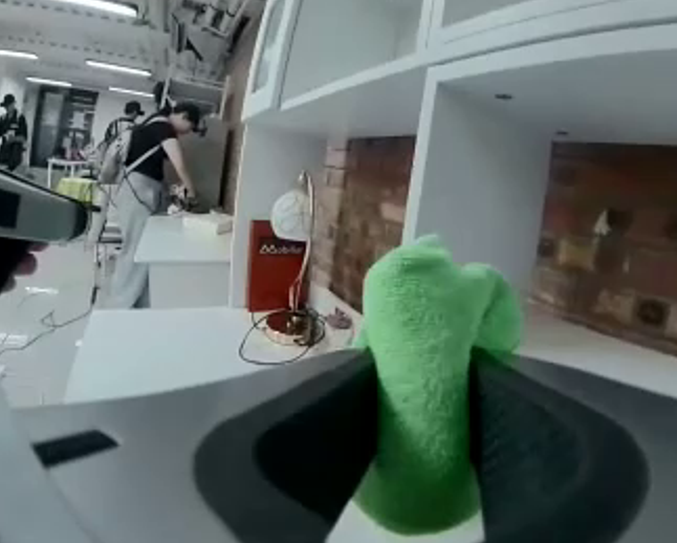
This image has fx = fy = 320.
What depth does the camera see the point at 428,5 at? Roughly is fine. Close to 8 in.
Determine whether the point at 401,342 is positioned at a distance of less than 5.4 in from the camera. yep
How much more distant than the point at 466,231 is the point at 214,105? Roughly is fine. 114 in behind.
